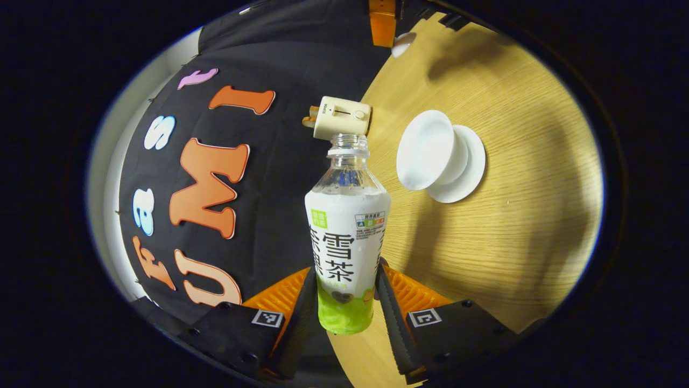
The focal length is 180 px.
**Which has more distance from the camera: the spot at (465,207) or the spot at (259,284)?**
spot at (259,284)

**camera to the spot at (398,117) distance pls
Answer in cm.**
33.5

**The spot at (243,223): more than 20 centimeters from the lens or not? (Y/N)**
Y

